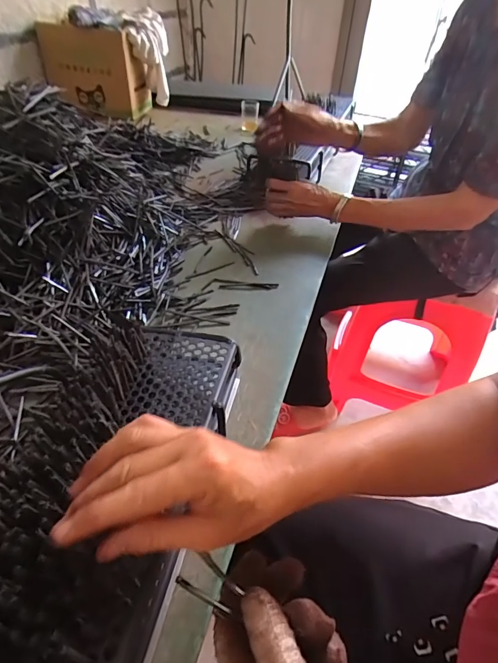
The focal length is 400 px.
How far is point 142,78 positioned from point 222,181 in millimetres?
643

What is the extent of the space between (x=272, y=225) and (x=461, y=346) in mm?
584

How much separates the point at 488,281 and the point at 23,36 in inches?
59.38

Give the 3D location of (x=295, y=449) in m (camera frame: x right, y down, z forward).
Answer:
(0.033, 0.084, 0.287)

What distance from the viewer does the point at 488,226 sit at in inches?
31.14

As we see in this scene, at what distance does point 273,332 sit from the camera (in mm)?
576

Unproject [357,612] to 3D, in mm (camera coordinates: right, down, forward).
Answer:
(98, 253, 361)

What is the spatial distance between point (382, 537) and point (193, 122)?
1333mm

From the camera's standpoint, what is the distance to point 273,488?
0.849ft

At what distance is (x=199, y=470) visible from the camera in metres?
0.224

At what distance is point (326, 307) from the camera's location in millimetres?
906

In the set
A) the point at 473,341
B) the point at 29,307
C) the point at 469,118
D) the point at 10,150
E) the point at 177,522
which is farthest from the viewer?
the point at 473,341

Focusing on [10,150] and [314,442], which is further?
[10,150]

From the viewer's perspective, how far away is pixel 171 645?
0.995 ft

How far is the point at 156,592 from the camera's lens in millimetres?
289

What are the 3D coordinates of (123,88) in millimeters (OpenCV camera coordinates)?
(-430, -831, 1369)

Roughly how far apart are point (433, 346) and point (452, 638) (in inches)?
48.97

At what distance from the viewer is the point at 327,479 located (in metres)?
0.279

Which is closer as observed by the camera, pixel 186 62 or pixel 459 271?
pixel 459 271

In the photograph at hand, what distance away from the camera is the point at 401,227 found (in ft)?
2.539

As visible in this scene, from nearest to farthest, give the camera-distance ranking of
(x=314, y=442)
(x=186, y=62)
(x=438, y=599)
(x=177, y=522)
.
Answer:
(x=177, y=522) → (x=314, y=442) → (x=438, y=599) → (x=186, y=62)

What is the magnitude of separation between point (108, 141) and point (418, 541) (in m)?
0.962

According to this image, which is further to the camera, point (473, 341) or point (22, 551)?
point (473, 341)
